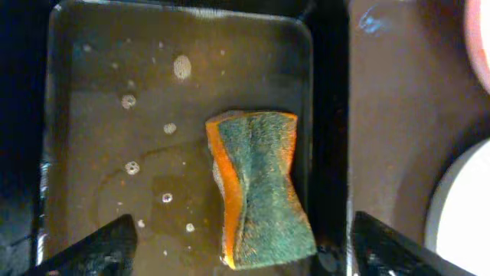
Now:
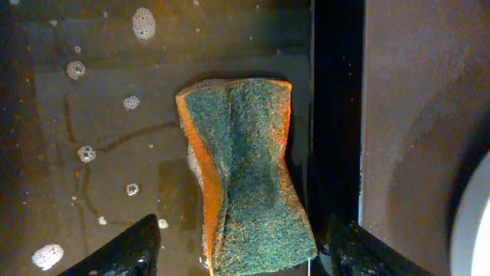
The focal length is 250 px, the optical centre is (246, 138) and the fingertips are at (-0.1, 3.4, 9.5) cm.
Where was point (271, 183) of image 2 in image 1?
[281, 191]
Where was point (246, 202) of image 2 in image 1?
[261, 206]
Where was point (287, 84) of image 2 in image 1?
[293, 116]
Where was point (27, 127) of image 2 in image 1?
[86, 144]
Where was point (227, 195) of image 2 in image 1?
[246, 201]
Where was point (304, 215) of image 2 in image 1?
[305, 218]
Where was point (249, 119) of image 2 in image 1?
[265, 142]
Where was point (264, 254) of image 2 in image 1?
[275, 249]
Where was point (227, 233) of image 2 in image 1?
[246, 231]
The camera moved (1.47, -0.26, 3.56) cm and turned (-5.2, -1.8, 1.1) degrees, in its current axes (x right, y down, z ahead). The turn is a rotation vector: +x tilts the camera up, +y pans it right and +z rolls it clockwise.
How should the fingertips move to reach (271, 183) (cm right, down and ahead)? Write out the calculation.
In image 1: (281, 191)
Lens distortion: small
With the camera's turn undone = (281, 191) rotated by (5.2, 1.8, -1.1) degrees = (289, 167)
Shift in x = 289 - 271 = 18 px
Pixels from centre = 289 - 246 = 43 px
Depth = (focal length * move right - pixels from centre * move ahead) / shift = (250 * 1.47 - 43 * 3.56) / 18 = (367.5 - 153.08) / 18 = 214.42 / 18 = 11.9 cm
Right of the camera = (x - centre x) * depth / focal length = (271 - 246) * 11.9 / 250 = 1.2 cm
Down from the camera = (y - centre y) * depth / focal length = (183 - 138) * 11.9 / 250 = 2.1 cm
From the fingertips = (right, down, depth) - fingertips = (1.2, 2.1, 11.9) - (-0.1, 3.4, 9.5) = (1.3, -1.3, 2.4) cm
Would the fingertips close on that exact spot? no
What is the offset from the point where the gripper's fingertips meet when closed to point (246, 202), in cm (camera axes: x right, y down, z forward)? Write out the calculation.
In image 1: (261, 206)
Lens distortion: small
With the camera's turn undone = (261, 206) rotated by (5.2, 1.8, -1.1) degrees = (270, 182)
Shift in x = 270 - 246 = 24 px
Pixels from centre = 270 - 246 = 24 px
Depth = (focal length * move right - pixels from centre * move ahead) / shift = (250 * 1.47 - 24 * 3.56) / 24 = (367.5 - 85.44) / 24 = 282.06 / 24 = 11.8 cm
Right of the camera = (x - centre x) * depth / focal length = (246 - 246) * 11.8 / 250 = 0.0 cm
Down from the camera = (y - centre y) * depth / focal length = (202 - 138) * 11.8 / 250 = 3.0 cm
From the fingertips = (right, down, depth) - fingertips = (0.0, 3.0, 11.8) - (-0.1, 3.4, 9.5) = (0.1, -0.4, 2.3) cm
Would the fingertips close on that exact spot? no
